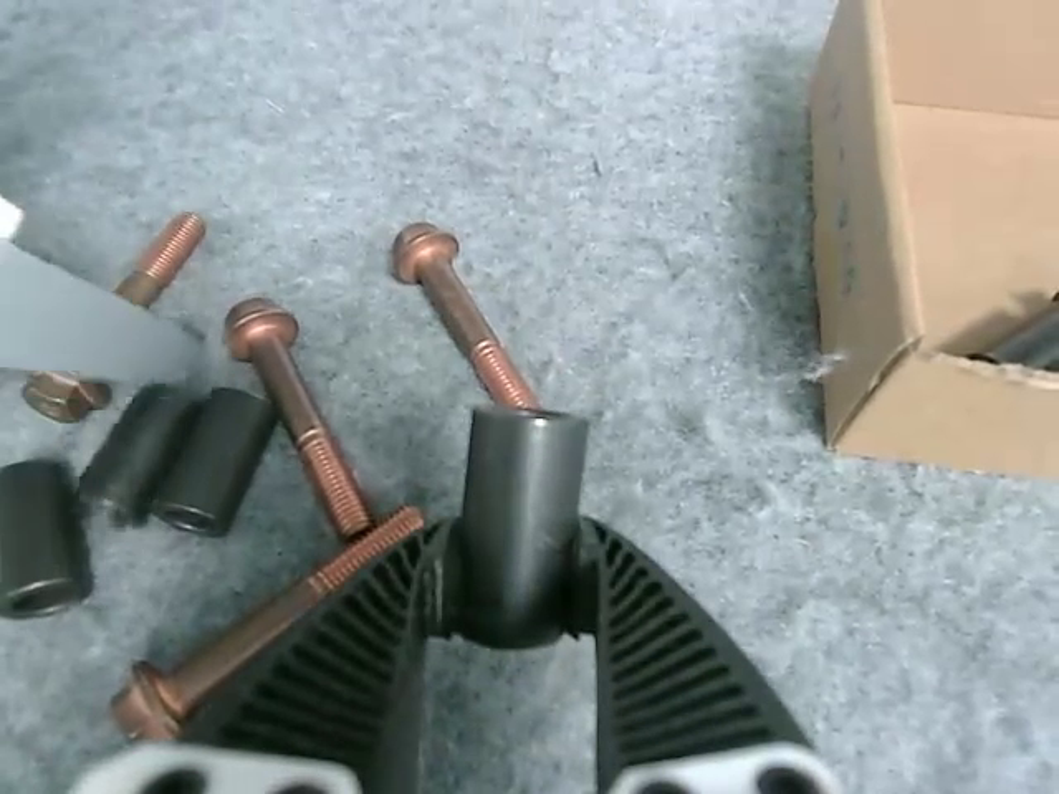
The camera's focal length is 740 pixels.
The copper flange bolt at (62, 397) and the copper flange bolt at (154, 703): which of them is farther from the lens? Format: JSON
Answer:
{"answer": "copper flange bolt at (62, 397)"}
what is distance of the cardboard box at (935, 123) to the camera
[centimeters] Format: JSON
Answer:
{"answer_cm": 26.9}
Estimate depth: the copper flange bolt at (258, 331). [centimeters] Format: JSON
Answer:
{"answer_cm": 20.3}
